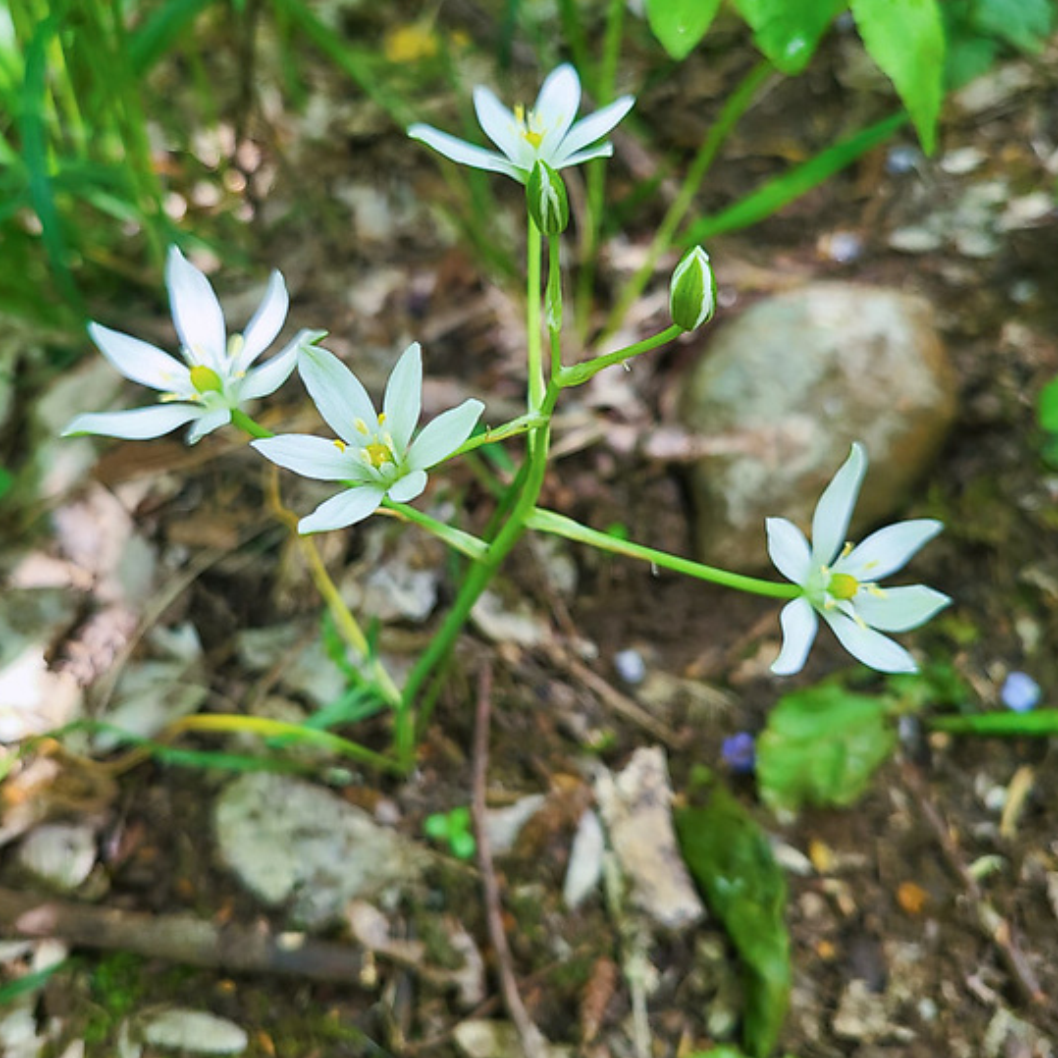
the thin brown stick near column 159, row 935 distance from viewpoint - 24 cm.
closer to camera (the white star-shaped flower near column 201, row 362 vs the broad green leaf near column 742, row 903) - The white star-shaped flower.
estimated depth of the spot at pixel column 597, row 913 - 24 cm.
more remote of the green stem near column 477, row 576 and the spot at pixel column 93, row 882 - The spot at pixel column 93, row 882.
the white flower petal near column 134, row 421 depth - 18 cm.
